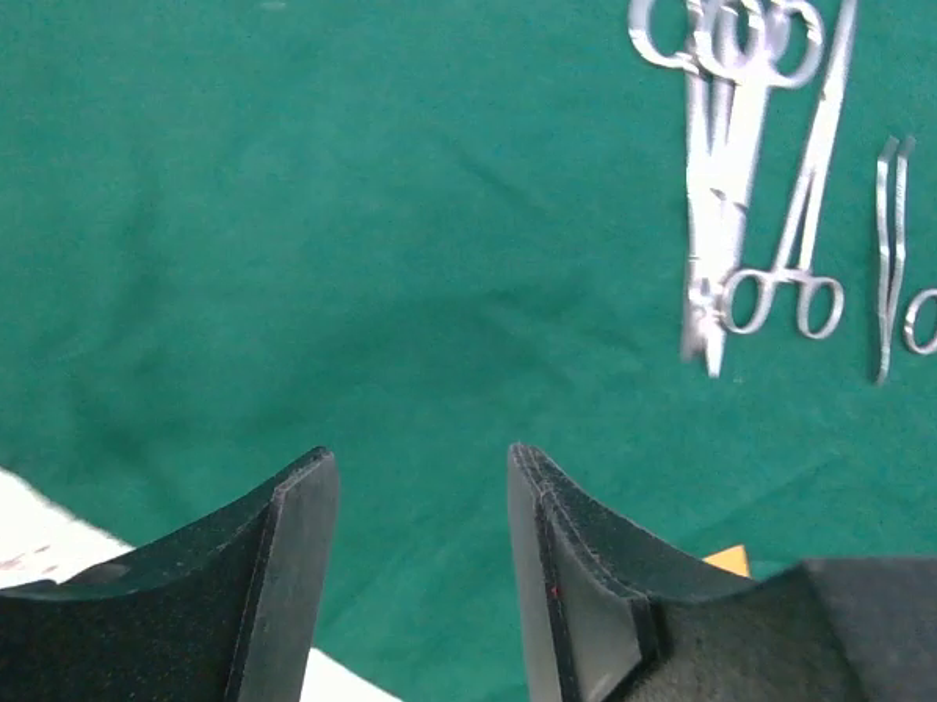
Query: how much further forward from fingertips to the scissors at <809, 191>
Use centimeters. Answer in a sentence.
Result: The forward offset of the scissors at <809, 191> from the gripper's fingertips along the gripper's pointing direction is 12.7 cm.
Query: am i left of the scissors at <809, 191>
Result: Yes.
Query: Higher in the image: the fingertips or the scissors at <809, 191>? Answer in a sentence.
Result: The scissors at <809, 191> is higher in the image.
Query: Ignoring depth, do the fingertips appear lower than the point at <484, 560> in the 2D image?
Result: No.
